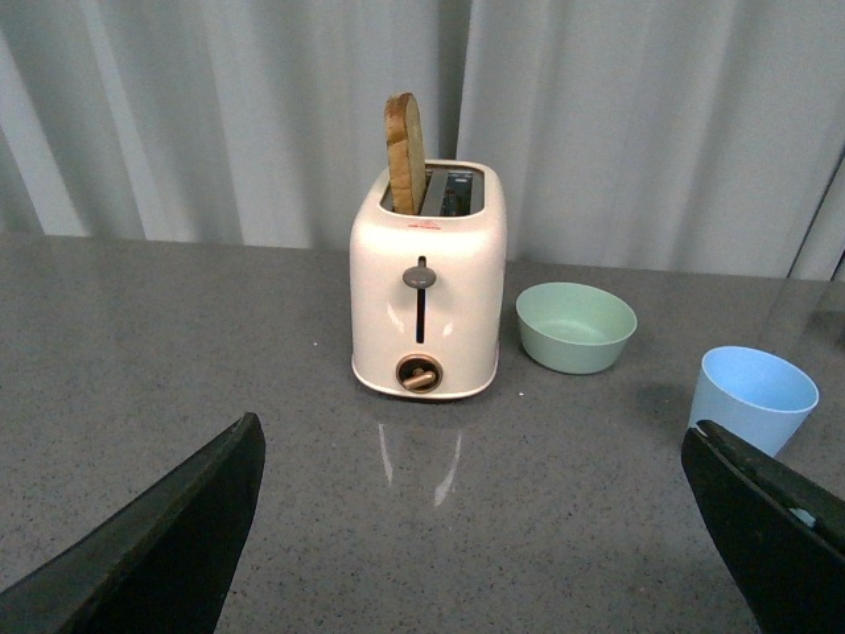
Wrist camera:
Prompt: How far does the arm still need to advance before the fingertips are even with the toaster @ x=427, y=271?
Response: It's 27.2 cm.

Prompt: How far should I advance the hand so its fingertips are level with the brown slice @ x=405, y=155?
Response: Approximately 36.6 cm.

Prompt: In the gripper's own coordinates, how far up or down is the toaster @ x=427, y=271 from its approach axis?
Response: Shift 8.8 cm down.

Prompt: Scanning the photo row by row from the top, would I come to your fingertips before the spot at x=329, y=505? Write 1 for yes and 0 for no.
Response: 1.

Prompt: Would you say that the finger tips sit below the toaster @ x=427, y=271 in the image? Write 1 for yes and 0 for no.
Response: 1.

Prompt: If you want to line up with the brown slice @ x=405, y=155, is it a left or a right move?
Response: Left, no doubt.

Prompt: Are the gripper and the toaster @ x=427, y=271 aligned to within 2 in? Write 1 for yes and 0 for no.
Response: 0

